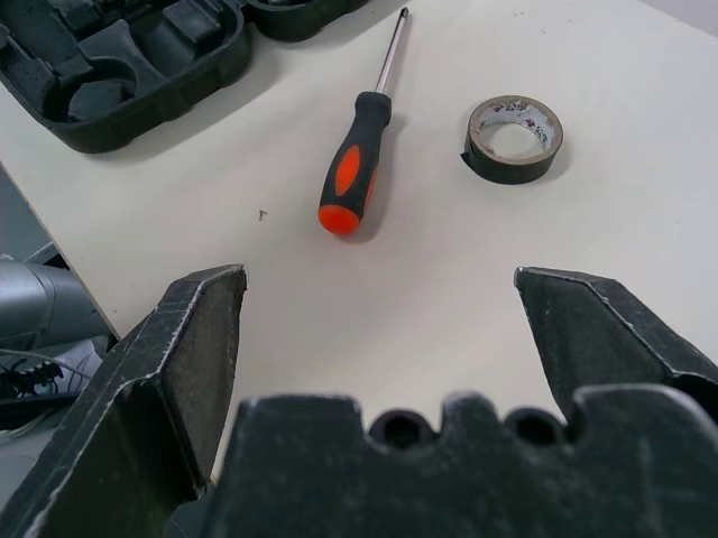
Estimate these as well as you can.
distance from camera to pixel (166, 475) in cm? Roughly is fine. Write numbers in words.
Answer:
six centimetres
distance from camera to pixel (217, 259) in cm? Roughly is fine. Write numbers in words.
Answer:
twenty-five centimetres
distance from camera to pixel (450, 114) in cm? Roughly is fine. Write numbers in words.
Answer:
twenty-eight centimetres
distance from camera to pixel (138, 63) in cm? Roughly is fine. Write numbers in words.
Answer:
twenty-nine centimetres
